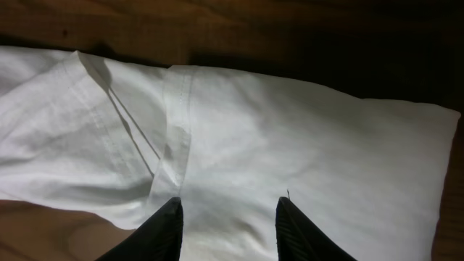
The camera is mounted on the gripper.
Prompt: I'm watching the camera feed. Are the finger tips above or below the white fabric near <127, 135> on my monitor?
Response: Below.

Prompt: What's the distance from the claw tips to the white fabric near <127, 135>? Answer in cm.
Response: Approximately 12.8 centimetres.

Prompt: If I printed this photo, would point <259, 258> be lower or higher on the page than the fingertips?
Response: Lower.

